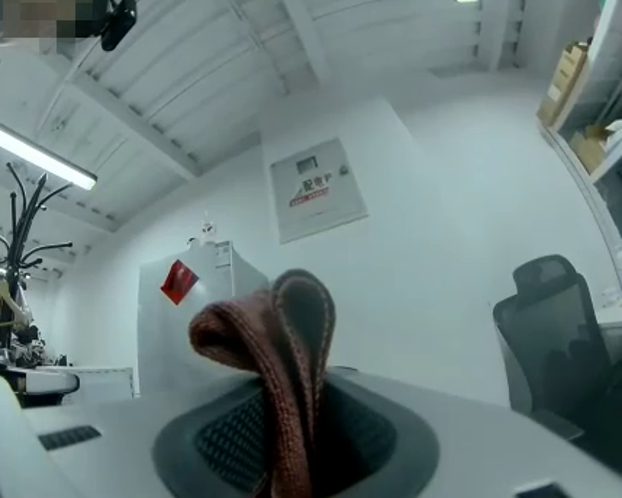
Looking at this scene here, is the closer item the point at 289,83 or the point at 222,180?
the point at 289,83

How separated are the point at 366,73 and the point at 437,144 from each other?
2.562 feet

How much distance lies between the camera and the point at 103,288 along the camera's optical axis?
2.070m

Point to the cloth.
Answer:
(277, 376)

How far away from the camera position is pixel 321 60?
1.255 meters

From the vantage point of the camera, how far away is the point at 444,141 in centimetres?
123.5

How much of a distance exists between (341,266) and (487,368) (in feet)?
2.522

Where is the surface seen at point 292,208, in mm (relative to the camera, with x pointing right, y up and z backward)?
(-103, 226, -1192)

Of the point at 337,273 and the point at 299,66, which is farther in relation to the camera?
the point at 299,66

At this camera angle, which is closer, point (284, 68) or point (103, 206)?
point (284, 68)

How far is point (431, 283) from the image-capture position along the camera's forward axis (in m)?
0.855

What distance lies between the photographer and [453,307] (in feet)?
2.619

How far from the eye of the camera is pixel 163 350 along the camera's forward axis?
726mm

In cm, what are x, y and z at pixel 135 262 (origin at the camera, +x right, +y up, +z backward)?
(-188.2, -13.0, -194.2)

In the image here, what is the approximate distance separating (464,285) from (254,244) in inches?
47.85

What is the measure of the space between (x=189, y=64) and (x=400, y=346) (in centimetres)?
216.2

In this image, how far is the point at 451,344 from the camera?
75.5 centimetres

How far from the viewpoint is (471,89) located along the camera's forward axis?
1.301 meters
